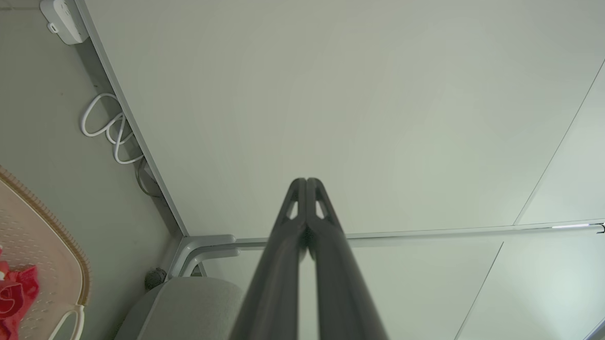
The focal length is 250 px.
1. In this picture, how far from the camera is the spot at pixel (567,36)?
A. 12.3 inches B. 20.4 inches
B. 20.4 inches
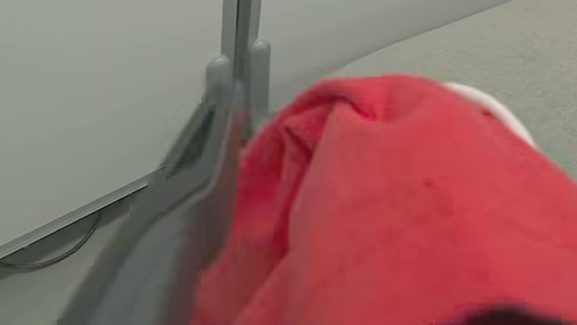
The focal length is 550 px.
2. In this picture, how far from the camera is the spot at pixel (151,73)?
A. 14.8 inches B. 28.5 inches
B. 28.5 inches
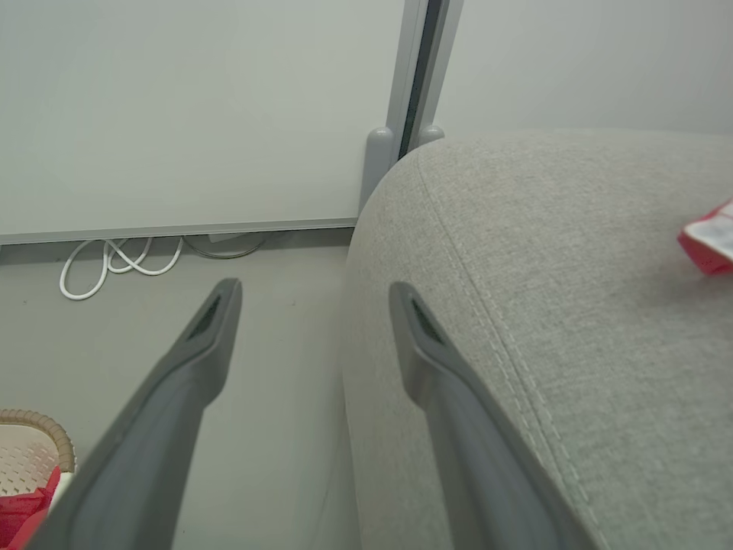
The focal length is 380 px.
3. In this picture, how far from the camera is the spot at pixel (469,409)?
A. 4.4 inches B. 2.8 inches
B. 2.8 inches
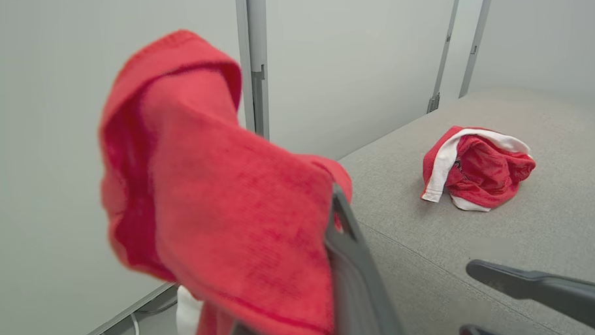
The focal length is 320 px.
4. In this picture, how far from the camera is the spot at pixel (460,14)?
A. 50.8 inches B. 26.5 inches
A. 50.8 inches
